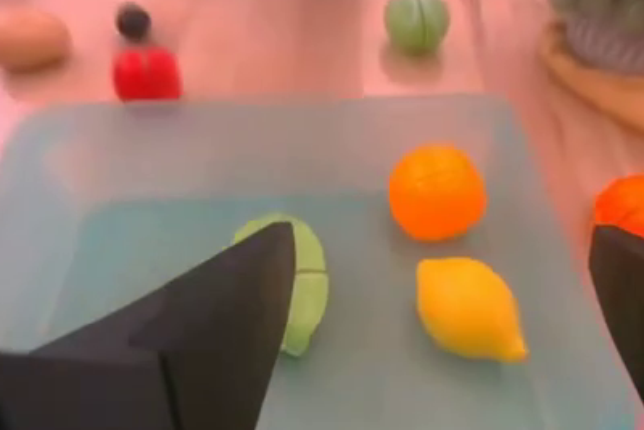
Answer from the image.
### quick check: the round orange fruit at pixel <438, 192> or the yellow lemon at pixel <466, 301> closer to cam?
The yellow lemon

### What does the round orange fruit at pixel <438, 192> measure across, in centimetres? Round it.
5 cm

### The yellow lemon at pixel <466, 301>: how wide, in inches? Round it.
2 in

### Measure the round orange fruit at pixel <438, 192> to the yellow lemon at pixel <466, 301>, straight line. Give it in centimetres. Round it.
6 cm

